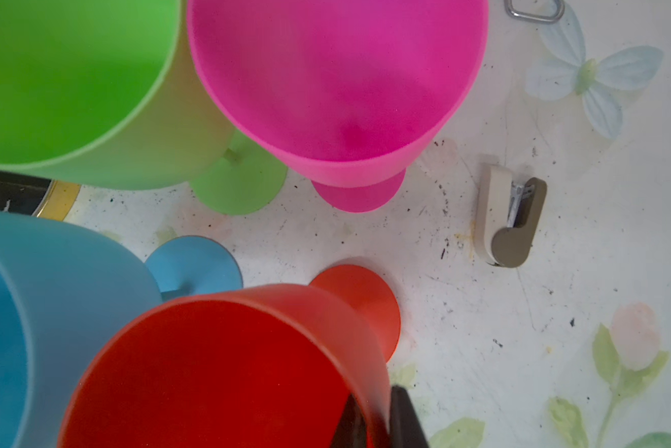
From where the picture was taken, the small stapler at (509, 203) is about 238 millimeters away.
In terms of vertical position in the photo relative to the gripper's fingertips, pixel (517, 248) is further up.
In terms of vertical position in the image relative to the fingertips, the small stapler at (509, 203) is further up.
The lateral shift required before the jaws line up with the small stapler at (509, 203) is 96 millimeters to the right.
